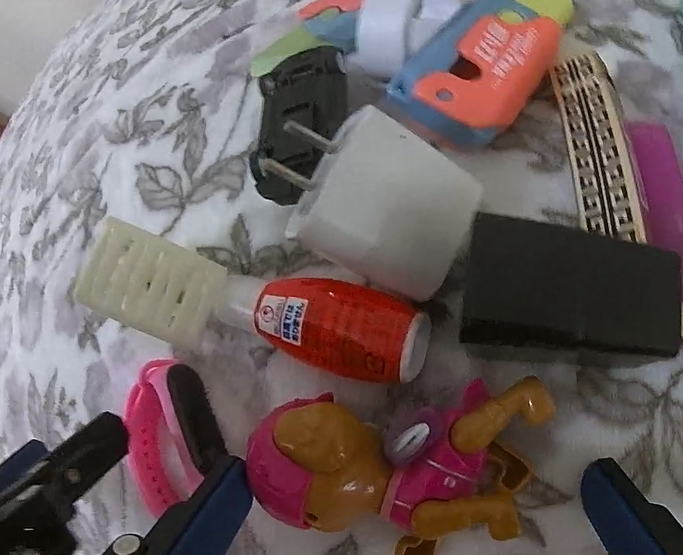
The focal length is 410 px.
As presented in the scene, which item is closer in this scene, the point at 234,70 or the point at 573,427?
the point at 573,427

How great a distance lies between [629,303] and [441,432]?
0.220 ft

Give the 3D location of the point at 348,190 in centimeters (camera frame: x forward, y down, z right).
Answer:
(12.7, -2.7, 0.2)

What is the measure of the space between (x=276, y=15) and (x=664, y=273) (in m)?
0.311

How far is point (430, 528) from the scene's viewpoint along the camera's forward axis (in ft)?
0.329

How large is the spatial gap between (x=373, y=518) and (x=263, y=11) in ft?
1.170

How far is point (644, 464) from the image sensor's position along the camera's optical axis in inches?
4.10

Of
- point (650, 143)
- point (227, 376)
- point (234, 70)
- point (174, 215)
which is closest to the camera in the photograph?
point (650, 143)

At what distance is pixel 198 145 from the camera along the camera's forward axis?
0.243 metres

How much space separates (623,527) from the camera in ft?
0.217

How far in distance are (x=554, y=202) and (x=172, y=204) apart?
20.9cm

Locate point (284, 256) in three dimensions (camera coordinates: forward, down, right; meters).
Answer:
(0.188, -0.010, -0.027)

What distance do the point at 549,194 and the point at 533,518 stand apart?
0.418 feet

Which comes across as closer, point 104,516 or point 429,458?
point 429,458

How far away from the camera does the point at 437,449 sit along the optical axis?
0.360 ft

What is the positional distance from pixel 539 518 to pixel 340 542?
7.8 cm

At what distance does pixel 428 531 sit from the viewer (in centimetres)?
10.1

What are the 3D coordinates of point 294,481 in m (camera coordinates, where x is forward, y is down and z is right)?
(0.108, 0.059, -0.015)

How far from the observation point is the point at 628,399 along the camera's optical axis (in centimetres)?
11.5

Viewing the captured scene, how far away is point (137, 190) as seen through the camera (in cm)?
25.7

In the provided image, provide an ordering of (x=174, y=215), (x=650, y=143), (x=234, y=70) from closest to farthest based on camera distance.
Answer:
(x=650, y=143)
(x=174, y=215)
(x=234, y=70)

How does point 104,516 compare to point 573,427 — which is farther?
point 104,516

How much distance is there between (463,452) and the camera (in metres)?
0.107
